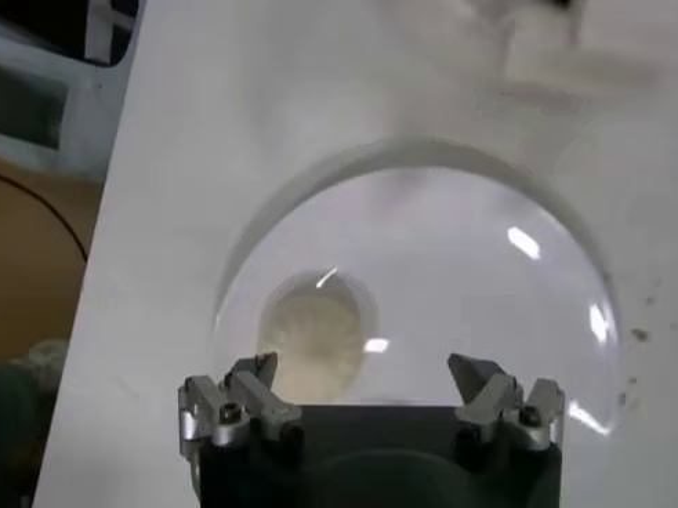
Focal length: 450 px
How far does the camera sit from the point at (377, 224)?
337 mm
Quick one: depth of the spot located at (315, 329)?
338 mm
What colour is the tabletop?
The tabletop is white.
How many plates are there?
Just one.
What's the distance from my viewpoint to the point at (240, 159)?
346 mm
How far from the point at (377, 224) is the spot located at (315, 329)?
91 mm
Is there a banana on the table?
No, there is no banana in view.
